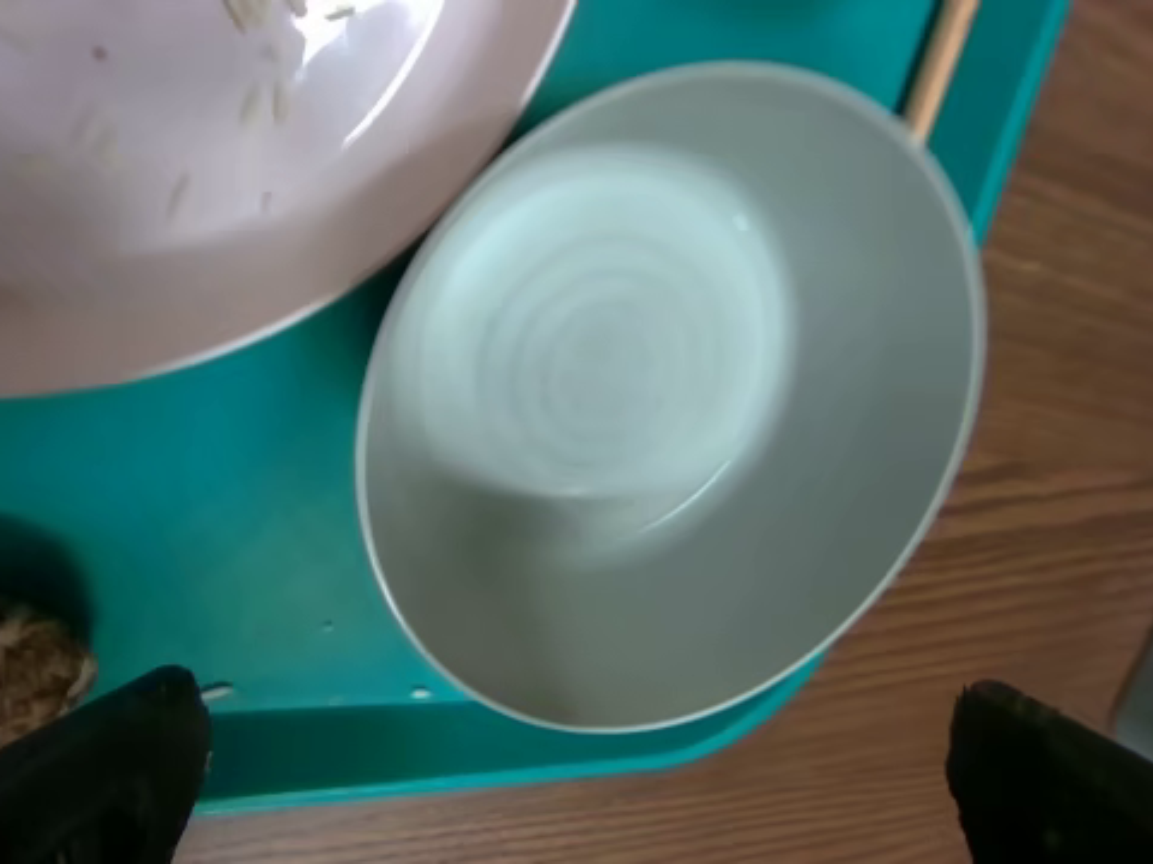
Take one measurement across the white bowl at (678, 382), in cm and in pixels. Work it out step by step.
Real size ≈ 11.7 cm
Opposite edges: (432, 664), (906, 131)
Size in the image = sqrt((906 - 432)^2 + (664 - 131)^2) = 713 px
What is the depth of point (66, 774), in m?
0.070
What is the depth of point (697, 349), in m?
0.177
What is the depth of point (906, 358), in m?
0.160
